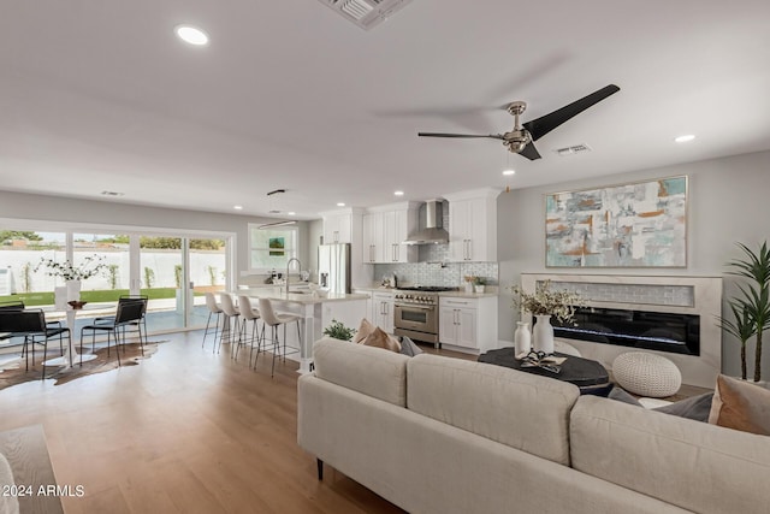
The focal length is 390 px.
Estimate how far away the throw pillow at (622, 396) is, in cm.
164.9
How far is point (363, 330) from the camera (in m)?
2.902
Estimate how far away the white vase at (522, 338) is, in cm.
325.2
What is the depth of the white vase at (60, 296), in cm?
522.3
